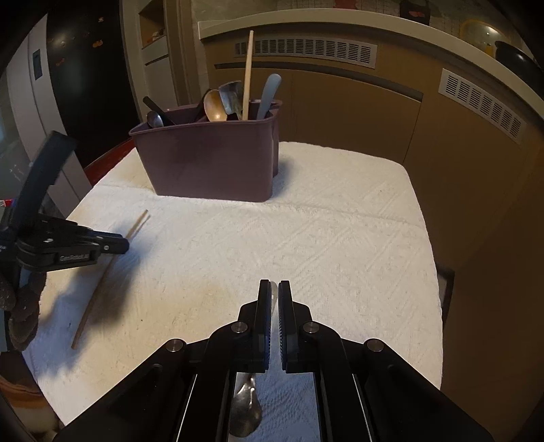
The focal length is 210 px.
Q1. distance from camera to the metal spoon at <246, 408> in centimeters? Roughly is fine.
A1. ~11 centimetres.

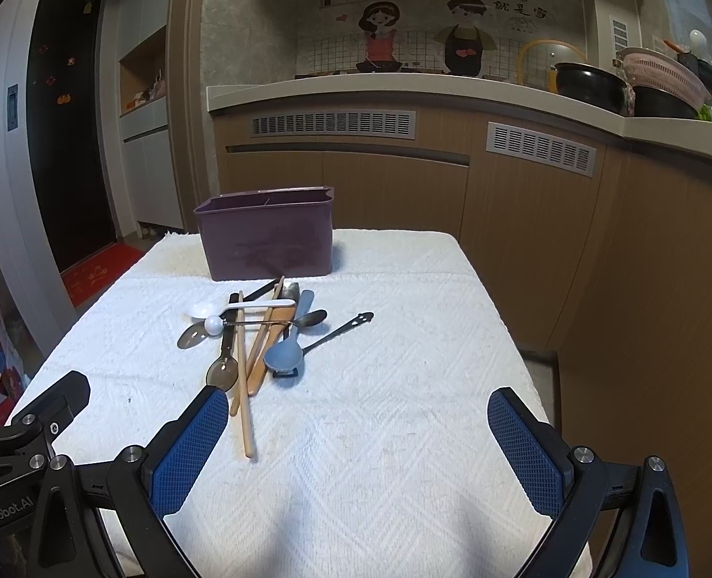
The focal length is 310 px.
Q2. distance from camera to the chopsticks at <243, 383> in centimeters? Roughly is fine.
A2. ~25 centimetres.

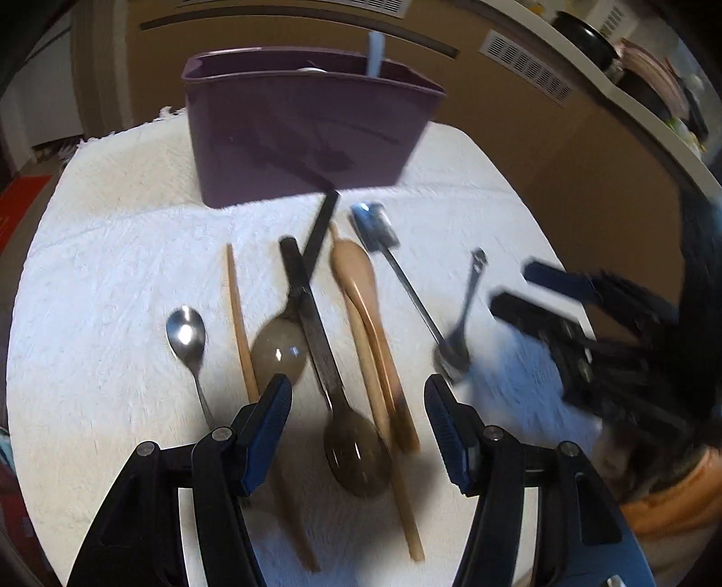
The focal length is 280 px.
Q3. distance from camera to the point at <385, 206> in centimeters? Roughly is fine.
A3. ~23 centimetres.

